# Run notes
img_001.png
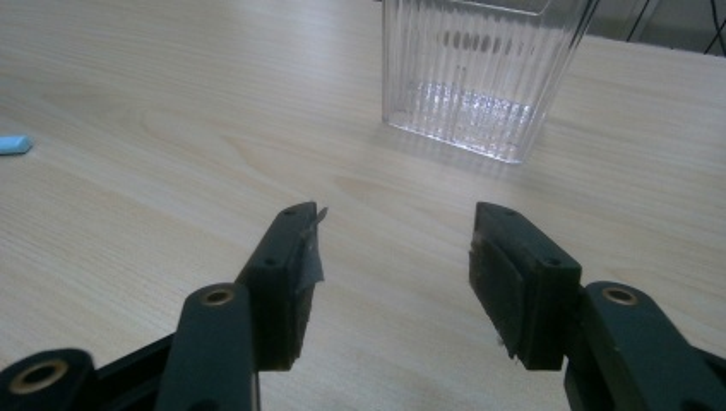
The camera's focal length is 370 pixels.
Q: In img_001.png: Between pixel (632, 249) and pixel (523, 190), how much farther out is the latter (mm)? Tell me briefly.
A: I'd say 30 millimeters.
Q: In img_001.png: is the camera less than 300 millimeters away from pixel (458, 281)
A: yes
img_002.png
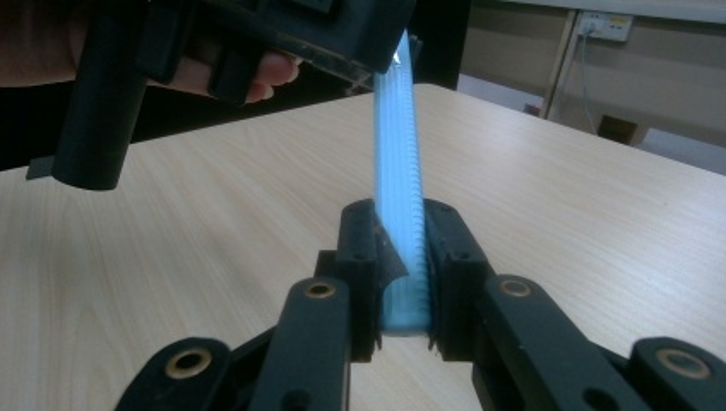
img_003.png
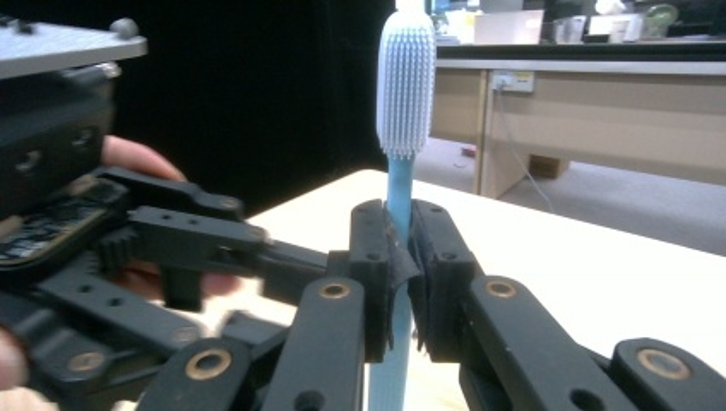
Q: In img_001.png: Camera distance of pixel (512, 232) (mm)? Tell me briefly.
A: It's roughly 82 millimeters from the lens.
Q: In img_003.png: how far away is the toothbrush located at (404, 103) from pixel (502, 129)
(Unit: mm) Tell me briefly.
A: Around 1674 millimeters, point to point.
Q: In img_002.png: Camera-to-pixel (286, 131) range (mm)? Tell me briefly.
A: 444 millimeters or so.
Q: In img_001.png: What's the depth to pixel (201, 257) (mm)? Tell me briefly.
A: The depth is 175 millimeters.
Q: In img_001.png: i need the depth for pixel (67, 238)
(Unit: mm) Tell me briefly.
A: It's 182 millimeters away.
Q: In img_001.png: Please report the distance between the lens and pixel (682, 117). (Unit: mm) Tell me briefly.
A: The camera is 274 millimeters from pixel (682, 117).
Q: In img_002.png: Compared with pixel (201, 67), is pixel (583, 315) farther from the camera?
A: yes
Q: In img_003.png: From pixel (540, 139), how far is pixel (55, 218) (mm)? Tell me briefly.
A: Best guess: 1658 millimeters.
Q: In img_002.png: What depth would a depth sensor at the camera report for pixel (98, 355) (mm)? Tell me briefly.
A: I'd estimate 193 millimeters.
